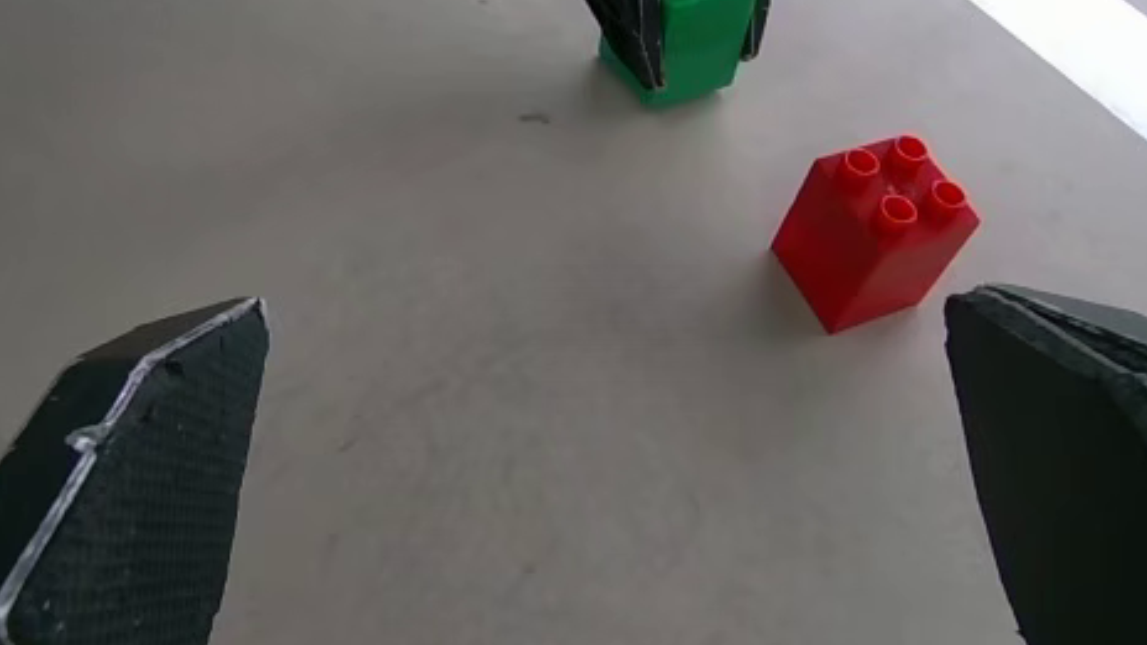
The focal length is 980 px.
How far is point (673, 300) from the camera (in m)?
0.24
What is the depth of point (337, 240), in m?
0.25
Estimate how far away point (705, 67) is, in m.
0.28
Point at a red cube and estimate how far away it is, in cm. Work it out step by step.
Location: (878, 223)
Edges: (795, 279), (947, 178)
Size in the image = sqrt((947 - 795)^2 + (279 - 178)^2) = 182 px
Actual size ≈ 4.4 cm
Distance = focal length * actual size / size in the image = 980 * 4.4 / 182 = 23.7 cm
